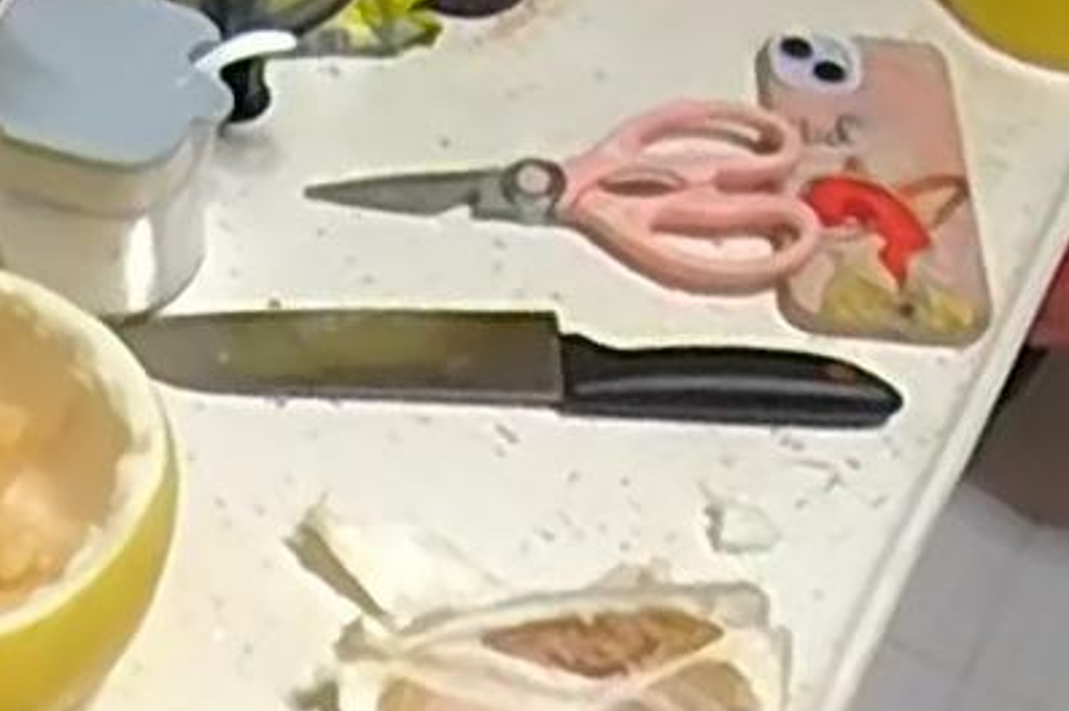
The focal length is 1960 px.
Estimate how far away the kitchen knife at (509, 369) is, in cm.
72.4
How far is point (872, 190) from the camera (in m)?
0.783
